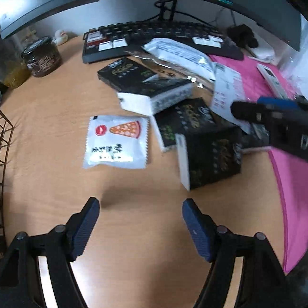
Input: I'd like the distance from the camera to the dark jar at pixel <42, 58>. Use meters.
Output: 0.151 meters.
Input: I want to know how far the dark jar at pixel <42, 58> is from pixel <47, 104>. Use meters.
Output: 0.098 meters.
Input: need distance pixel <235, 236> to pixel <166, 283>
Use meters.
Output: 0.091 meters.
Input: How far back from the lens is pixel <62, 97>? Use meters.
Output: 0.164 meters.
